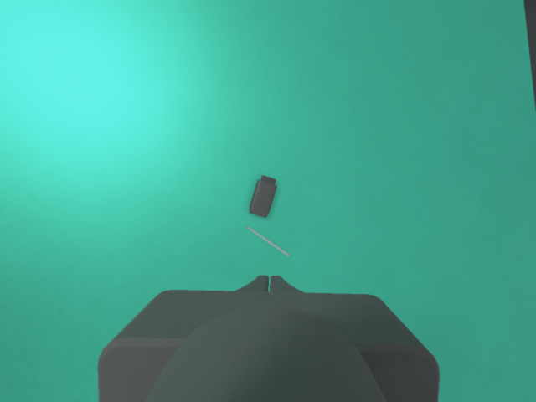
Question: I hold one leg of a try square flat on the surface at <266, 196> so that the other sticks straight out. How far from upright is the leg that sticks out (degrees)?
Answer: 1 degree.

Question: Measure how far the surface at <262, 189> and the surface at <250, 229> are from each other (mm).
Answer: 49 mm.

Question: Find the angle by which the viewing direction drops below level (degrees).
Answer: 79 degrees.

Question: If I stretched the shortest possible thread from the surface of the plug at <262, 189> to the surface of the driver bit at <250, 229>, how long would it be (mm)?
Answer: 15 mm.

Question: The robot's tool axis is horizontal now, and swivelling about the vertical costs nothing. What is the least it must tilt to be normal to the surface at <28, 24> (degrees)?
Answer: 90 degrees.

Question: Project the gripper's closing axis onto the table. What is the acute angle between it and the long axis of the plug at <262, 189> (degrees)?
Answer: 74 degrees.

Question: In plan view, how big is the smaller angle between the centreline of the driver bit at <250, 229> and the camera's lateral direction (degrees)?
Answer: 36 degrees.

